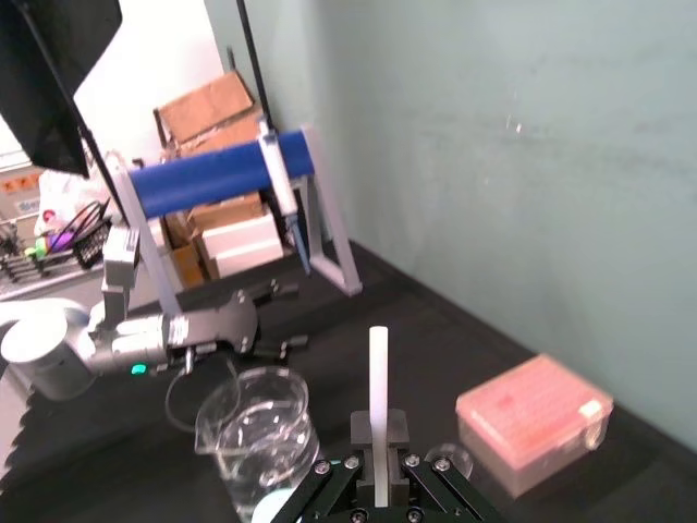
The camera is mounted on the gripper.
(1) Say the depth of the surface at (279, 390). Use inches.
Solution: 15.7
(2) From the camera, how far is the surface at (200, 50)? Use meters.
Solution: 2.419
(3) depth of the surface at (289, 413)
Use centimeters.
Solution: 39.5
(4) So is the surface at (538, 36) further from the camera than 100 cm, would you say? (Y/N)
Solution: N.
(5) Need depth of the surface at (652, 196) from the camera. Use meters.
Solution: 0.612
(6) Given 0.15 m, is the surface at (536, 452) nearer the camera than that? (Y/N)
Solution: N.
